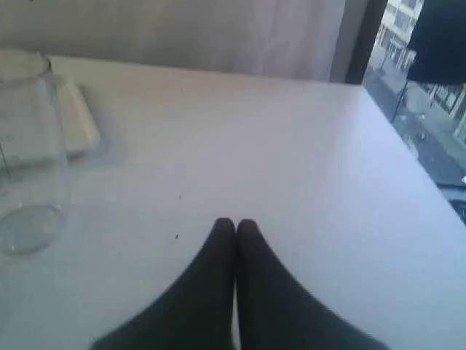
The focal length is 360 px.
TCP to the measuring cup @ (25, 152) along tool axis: 15.7 cm
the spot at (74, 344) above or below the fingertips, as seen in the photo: below
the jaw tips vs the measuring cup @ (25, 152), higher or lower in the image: lower
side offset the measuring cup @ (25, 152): 15.4 cm to the left
